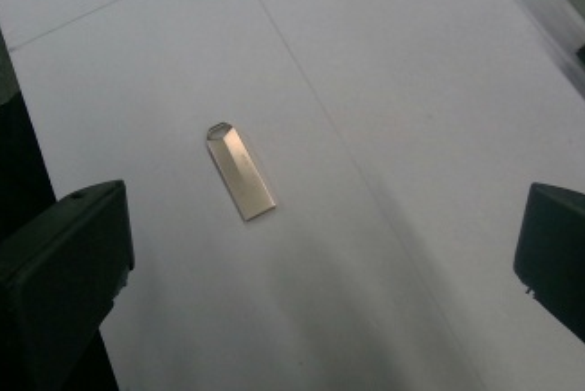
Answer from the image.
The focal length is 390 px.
longest dimension the metal strip located at column 252, row 199
Answer: 1.5 inches
How much jaw opening does the metal strip located at column 252, row 199 require?
Answer: 0.5 inches
